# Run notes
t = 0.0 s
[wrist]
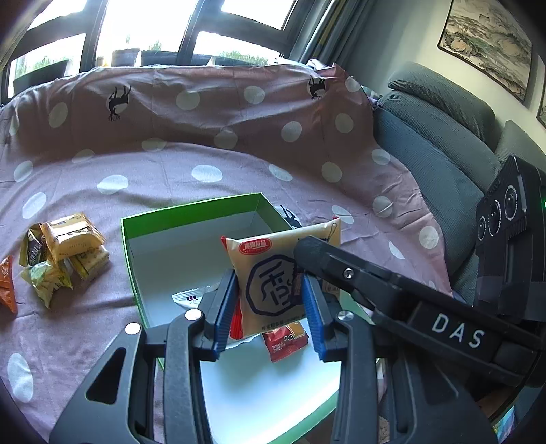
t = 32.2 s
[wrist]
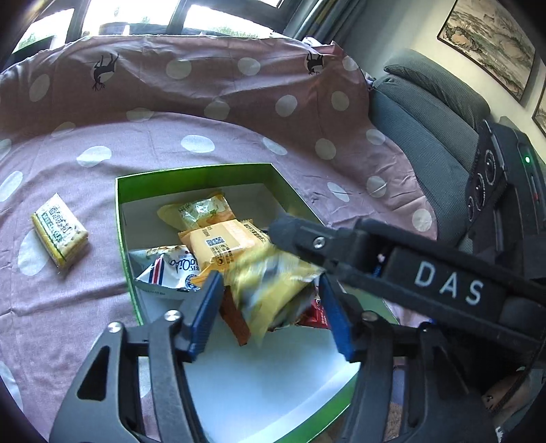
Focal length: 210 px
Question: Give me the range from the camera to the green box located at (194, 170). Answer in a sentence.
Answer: From where the picture was taken, the green box located at (194, 170) is about 212 mm away.

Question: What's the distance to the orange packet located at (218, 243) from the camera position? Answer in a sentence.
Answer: The orange packet located at (218, 243) appears at a camera distance of 168 mm.

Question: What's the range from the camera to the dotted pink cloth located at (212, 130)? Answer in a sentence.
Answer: The scene depth at the dotted pink cloth located at (212, 130) is 423 mm.

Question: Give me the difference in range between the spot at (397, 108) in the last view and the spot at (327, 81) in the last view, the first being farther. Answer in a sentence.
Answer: The distance from the camera to the spot at (397, 108) in the last view minus the distance to the spot at (327, 81) in the last view comes out to 95 mm.

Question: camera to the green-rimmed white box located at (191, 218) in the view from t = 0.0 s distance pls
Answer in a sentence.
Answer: The camera is separated from the green-rimmed white box located at (191, 218) in the view from t = 0.0 s by 261 mm.

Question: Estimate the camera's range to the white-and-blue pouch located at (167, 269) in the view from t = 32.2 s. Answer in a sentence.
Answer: The distance from the camera to the white-and-blue pouch located at (167, 269) in the view from t = 32.2 s is 151 mm.

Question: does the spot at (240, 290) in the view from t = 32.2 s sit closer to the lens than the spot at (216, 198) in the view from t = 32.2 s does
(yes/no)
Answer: Yes.

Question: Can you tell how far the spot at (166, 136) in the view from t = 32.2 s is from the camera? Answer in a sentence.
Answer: The estimated depth of the spot at (166, 136) in the view from t = 32.2 s from the camera is 348 mm.

